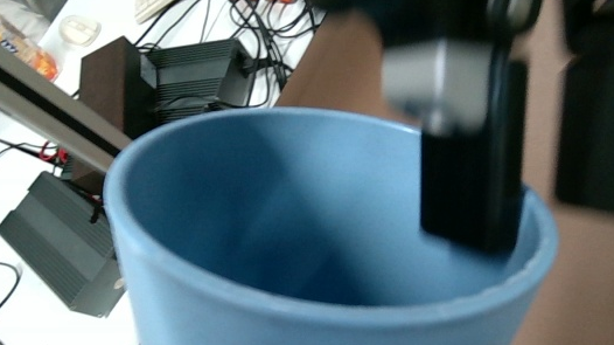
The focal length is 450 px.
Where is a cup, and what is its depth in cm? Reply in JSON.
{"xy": [323, 342], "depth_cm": 5.9}
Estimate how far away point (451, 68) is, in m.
0.092
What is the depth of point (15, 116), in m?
0.364
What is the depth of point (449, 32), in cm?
9.0
